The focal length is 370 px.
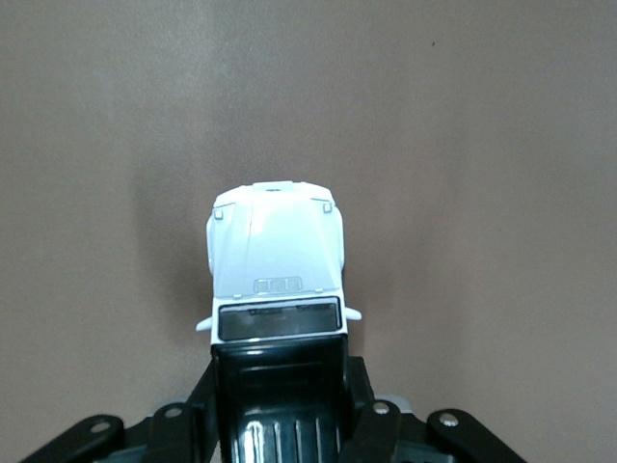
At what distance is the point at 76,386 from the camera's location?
0.156 meters

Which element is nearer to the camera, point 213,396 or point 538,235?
point 213,396

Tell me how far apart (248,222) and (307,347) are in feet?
0.154

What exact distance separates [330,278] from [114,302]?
0.094 metres

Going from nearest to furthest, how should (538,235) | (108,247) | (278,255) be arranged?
1. (278,255)
2. (108,247)
3. (538,235)

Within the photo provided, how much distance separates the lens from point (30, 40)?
0.147 m

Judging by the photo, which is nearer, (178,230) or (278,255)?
(278,255)

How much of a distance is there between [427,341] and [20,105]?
0.199 meters

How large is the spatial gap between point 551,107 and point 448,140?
2.08 inches

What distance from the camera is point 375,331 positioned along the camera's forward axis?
0.555 ft

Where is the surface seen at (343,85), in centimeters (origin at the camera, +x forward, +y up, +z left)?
(16.1, 6.5, -1.4)

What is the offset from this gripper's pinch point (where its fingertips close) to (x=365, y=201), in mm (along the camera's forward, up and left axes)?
(1, 77, -34)

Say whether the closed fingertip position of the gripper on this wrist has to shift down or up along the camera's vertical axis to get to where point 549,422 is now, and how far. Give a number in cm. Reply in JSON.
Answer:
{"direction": "down", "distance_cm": 3.0}

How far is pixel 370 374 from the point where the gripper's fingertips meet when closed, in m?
0.038

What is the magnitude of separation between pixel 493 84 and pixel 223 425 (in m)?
0.177

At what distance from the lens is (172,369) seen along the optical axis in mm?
160

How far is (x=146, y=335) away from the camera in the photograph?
15.8 cm

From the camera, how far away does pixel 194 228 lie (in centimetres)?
15.8

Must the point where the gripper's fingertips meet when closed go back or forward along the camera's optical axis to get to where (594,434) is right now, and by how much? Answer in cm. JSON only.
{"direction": "forward", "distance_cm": 2.1}

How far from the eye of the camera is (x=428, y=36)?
16.4 centimetres

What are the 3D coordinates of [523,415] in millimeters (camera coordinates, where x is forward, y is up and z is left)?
(180, -87, -103)

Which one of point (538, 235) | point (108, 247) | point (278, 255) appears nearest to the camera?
point (278, 255)

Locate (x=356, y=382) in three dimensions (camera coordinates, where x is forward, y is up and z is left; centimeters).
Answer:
(13.3, -5.3, -1.6)

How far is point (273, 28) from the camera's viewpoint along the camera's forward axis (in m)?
0.156

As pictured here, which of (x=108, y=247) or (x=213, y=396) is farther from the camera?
(x=108, y=247)

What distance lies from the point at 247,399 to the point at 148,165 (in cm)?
10.1

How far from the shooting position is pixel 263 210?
0.432 feet
